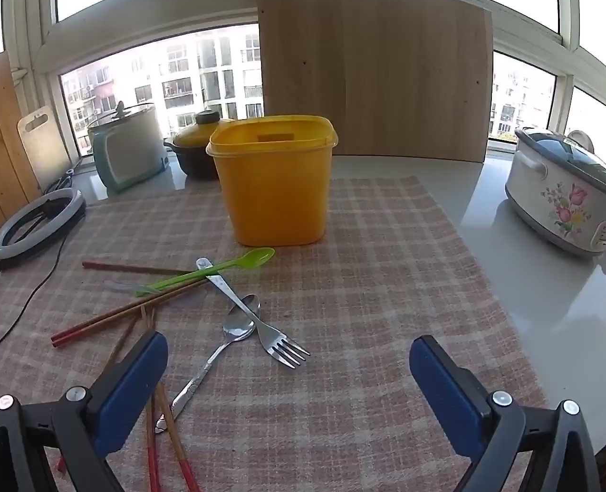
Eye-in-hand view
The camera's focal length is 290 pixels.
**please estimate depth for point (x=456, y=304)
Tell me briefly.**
Roughly 29.1 cm.

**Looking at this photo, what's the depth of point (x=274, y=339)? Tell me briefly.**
It's about 26.5 cm away.

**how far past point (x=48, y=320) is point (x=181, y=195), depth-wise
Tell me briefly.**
22.6 cm.

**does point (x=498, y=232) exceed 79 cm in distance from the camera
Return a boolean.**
false

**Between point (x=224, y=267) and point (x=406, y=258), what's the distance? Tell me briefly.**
Close to 22.2 cm.

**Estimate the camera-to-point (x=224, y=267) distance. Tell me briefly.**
Its depth is about 31.9 cm.

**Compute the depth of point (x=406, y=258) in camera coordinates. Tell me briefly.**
About 35.5 cm.

